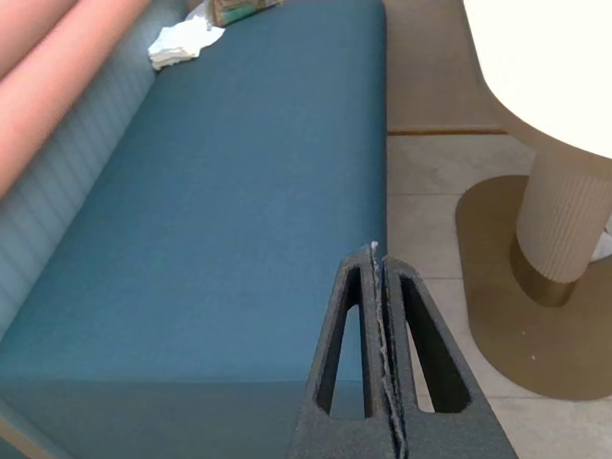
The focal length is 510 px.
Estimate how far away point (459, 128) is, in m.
1.611
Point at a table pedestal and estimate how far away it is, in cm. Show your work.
Position in the image: (556, 324)
Opposite edges: (531, 175), (571, 399)
Size in the image = sqrt((571 - 531)**2 + (399 - 175)**2) = 228 px
Physical size ~ 46.4 cm
Depth = focal length * physical size / size in the image = 510 * 46.4 / 228 = 103.8 cm
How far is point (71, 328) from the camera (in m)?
0.641
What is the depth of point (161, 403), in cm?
63.0
